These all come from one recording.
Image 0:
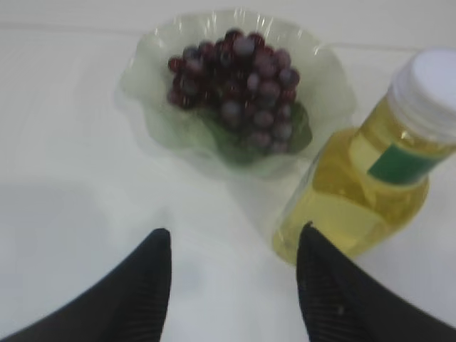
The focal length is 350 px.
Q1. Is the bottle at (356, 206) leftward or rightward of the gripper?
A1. right

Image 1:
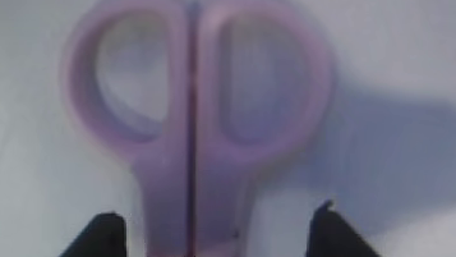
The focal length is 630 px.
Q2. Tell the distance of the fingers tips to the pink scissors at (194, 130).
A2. about 2.5 cm

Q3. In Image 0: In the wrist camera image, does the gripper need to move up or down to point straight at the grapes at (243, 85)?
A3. up

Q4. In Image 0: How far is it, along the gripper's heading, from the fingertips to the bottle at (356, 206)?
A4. about 6.7 cm

